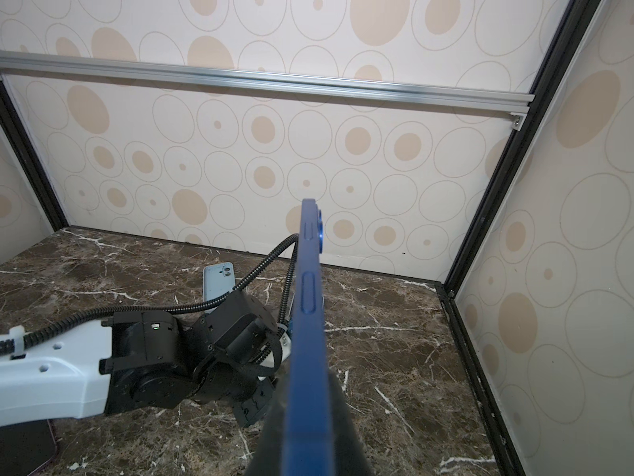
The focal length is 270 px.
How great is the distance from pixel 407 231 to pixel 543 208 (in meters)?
0.277

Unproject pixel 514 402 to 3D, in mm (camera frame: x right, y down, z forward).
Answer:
(359, 279, 496)

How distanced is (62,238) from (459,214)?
108.3 cm

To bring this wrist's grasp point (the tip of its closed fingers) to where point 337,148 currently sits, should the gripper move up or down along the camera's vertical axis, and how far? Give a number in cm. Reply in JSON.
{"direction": "up", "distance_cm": 24.6}

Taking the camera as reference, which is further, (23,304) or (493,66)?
(23,304)

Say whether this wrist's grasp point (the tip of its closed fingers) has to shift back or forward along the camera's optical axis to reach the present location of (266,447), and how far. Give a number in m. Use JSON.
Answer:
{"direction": "back", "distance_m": 0.032}

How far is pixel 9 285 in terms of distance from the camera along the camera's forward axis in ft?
1.930

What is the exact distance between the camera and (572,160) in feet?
1.448

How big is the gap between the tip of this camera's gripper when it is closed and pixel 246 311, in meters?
0.208

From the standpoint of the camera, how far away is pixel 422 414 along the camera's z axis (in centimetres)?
45.7

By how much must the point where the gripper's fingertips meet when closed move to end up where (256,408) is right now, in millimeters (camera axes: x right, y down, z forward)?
(-78, 163, 260)

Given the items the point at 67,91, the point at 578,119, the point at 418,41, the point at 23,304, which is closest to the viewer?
the point at 578,119

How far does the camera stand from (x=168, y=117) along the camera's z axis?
62.6 cm

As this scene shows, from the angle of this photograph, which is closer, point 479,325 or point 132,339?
point 132,339

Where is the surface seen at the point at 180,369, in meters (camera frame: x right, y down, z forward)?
(-0.133, 0.120, 0.255)

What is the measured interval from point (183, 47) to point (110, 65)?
0.166 m

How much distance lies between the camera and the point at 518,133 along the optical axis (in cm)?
53.5

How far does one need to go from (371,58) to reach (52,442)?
30.98 inches

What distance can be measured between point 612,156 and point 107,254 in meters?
1.038

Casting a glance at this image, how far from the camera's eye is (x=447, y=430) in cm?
44.0

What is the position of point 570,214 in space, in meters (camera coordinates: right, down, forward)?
(0.399, -0.035, 0.431)

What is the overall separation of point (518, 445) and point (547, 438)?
0.227ft

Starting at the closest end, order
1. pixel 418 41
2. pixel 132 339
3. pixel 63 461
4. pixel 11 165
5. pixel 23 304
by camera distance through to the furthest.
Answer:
pixel 132 339, pixel 63 461, pixel 418 41, pixel 23 304, pixel 11 165

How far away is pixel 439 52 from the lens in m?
0.503

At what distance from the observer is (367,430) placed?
428 millimetres

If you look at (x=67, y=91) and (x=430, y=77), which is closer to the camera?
(x=430, y=77)

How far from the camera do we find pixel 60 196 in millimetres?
776
